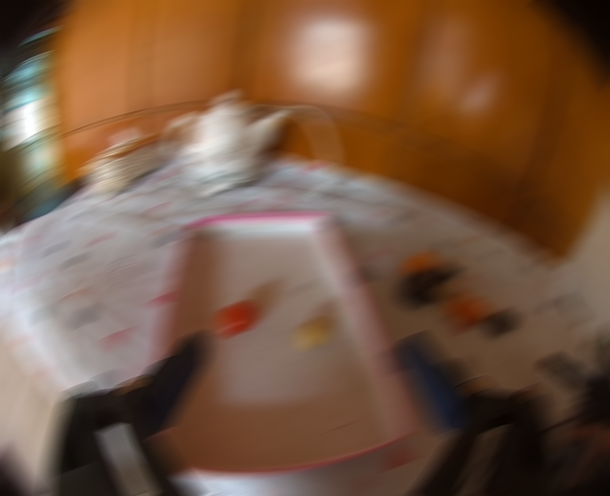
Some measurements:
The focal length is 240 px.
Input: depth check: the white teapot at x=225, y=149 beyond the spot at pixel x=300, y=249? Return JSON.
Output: {"value": true}
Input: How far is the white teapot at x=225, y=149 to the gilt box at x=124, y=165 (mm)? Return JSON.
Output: {"value_mm": 271}
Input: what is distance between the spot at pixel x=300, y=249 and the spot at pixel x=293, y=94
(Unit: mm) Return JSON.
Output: {"value_mm": 371}
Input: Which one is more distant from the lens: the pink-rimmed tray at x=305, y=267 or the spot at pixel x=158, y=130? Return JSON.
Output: {"value": "spot at pixel x=158, y=130"}
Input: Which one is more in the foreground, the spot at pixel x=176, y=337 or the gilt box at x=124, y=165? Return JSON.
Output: {"value": "spot at pixel x=176, y=337"}
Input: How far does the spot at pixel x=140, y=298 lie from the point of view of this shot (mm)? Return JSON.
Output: {"value_mm": 225}
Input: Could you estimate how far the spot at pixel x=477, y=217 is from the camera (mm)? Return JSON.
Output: {"value_mm": 477}
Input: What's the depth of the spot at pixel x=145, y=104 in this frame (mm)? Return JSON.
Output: {"value_mm": 467}
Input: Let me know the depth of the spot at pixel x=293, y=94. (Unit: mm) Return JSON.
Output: {"value_mm": 416}
